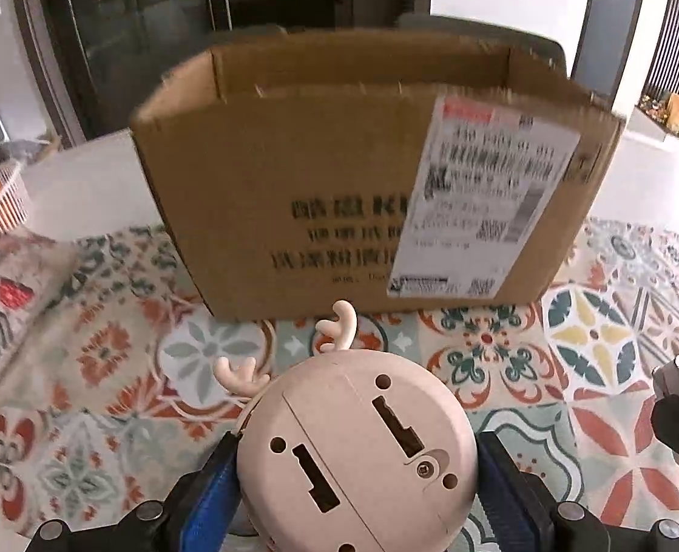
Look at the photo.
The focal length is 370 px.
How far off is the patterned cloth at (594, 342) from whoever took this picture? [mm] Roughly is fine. That's 228mm.
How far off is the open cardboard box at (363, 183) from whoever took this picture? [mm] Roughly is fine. That's 170mm.
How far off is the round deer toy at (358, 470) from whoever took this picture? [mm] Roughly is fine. That's 89mm.
